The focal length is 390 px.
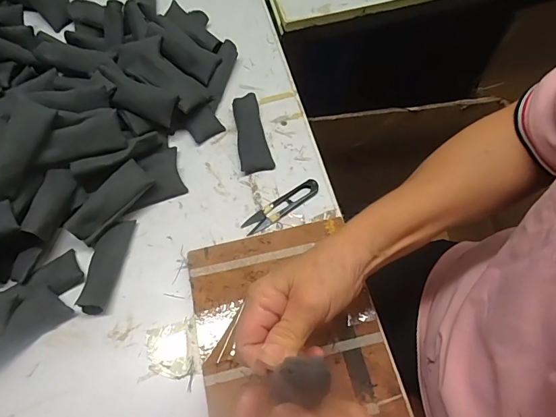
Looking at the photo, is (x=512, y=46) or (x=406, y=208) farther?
(x=512, y=46)

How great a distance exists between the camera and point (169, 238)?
0.459 metres

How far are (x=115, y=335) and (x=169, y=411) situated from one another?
9.6cm

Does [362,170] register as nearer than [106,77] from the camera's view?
No

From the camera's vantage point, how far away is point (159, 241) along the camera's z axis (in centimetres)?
45.7

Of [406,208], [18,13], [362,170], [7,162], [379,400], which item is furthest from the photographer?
[362,170]

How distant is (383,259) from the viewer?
0.294 metres

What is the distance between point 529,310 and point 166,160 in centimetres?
40.2

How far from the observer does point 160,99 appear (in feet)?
1.556

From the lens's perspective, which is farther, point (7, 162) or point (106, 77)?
point (106, 77)

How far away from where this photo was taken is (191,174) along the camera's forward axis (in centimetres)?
49.4

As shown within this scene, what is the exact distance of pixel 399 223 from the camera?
0.966 feet

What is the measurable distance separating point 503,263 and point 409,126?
0.623 metres

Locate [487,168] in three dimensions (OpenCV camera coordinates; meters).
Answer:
(0.165, -0.032, 0.312)

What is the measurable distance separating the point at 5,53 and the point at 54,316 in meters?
0.352

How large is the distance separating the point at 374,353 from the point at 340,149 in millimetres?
641

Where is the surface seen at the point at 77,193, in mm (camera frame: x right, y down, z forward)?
(-234, -17, 460)

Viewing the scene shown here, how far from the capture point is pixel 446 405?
343 millimetres

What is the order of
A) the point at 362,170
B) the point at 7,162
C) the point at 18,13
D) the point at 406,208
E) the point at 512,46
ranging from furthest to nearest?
the point at 362,170 > the point at 512,46 > the point at 18,13 > the point at 7,162 > the point at 406,208

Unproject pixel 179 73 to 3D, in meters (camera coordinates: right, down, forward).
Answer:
(-0.129, -0.177, 0.517)

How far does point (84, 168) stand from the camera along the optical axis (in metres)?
0.450

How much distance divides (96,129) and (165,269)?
0.585ft

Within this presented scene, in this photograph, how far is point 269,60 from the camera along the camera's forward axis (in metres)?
0.572
